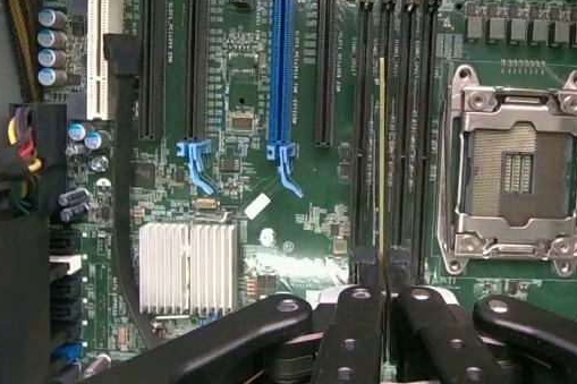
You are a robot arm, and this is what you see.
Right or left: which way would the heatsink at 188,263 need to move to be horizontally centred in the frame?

Right.

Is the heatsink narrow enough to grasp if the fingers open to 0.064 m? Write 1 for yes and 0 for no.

1

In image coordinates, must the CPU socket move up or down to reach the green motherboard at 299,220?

Down.

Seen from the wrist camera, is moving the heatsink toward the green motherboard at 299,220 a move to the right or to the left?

Right.

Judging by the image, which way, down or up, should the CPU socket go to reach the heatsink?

Down.

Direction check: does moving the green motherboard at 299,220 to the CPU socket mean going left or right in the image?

Right.

